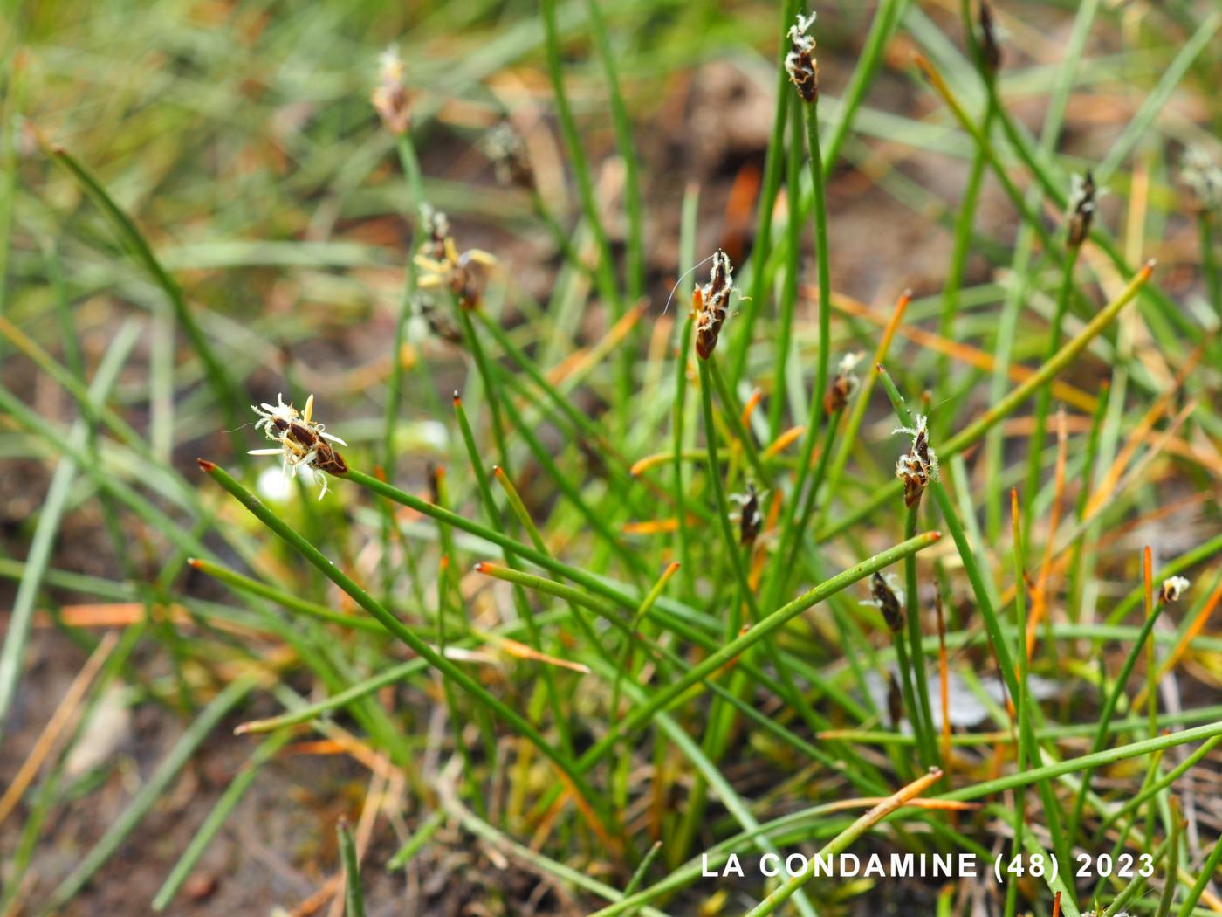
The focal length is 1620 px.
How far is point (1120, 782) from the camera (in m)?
0.12
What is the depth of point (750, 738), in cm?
12.7
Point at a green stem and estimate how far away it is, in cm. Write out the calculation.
Location: (408, 636)
Edges: (203, 460), (617, 830)
Span in the image = √((617 - 203)² + (830 - 460)²) = 555 px
Real span ≈ 3.3 cm
Depth = focal length · real span / span in the image = 1620 · 3.3 / 555 = 9.6 cm
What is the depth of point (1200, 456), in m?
0.14
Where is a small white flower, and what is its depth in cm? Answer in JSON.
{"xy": [299, 440], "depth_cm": 8.8}
